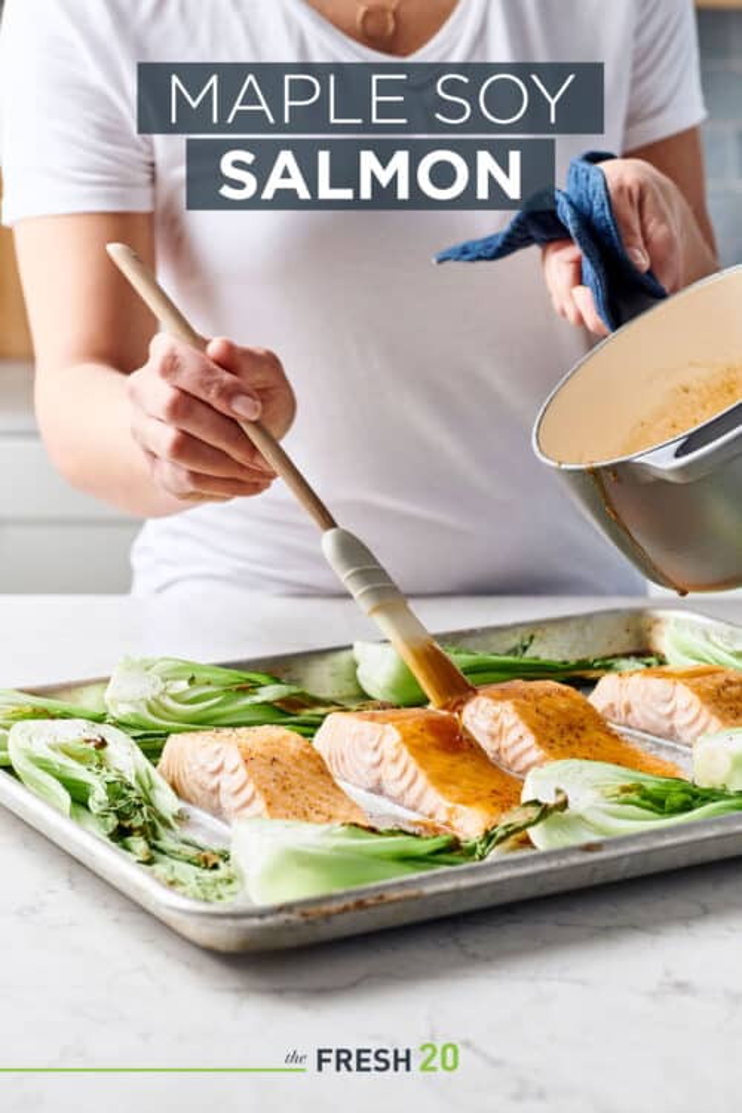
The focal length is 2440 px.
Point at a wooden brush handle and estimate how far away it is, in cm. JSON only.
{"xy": [199, 342], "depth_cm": 134.6}
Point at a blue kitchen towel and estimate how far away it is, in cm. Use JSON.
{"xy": [585, 232], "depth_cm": 137.9}
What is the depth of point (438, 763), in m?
1.14
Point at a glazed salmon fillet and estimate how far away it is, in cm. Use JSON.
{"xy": [548, 729], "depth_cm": 119.6}
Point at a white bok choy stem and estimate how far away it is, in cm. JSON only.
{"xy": [117, 800], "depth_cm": 109.4}
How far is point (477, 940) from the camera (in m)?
1.00
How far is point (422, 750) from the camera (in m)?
1.15
